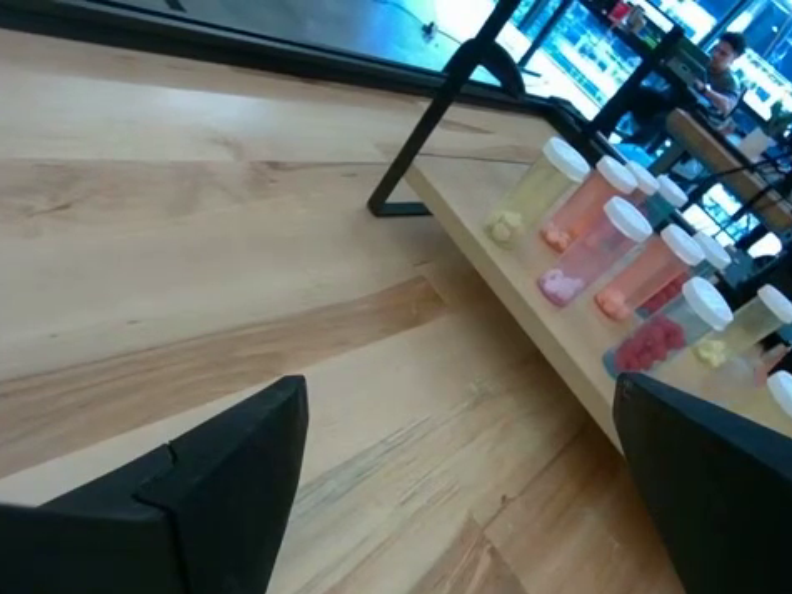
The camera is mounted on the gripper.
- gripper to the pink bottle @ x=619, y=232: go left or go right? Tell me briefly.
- Looks like right.
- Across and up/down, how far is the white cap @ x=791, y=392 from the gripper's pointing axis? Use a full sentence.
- It's 15.6cm to the right and 6.1cm down in the gripper's frame.
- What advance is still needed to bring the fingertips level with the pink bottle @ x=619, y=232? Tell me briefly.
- 16.9cm ahead.
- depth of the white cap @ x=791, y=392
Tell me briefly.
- Estimated at 23.6cm.
